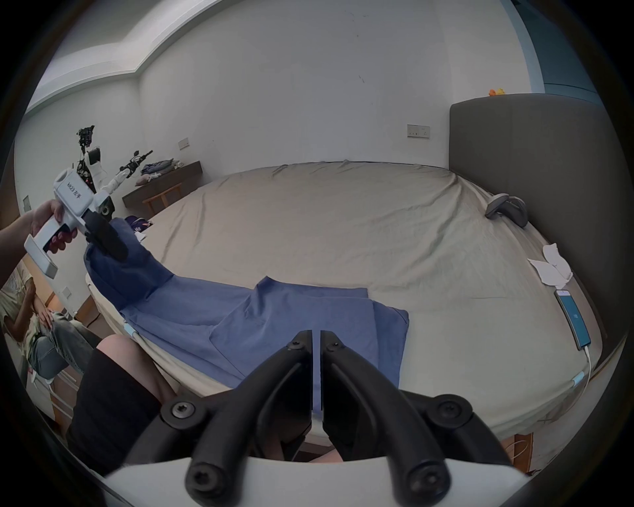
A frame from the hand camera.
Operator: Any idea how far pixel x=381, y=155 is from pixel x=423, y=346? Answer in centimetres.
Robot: 134.2 centimetres
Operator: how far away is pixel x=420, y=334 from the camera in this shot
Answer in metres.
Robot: 0.207 metres
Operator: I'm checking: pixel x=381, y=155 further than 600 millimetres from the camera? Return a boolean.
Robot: true
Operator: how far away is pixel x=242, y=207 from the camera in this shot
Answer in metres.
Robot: 0.690 metres
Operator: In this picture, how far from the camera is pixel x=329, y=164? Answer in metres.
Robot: 1.223 metres
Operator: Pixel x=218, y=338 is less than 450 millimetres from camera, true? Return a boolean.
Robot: true
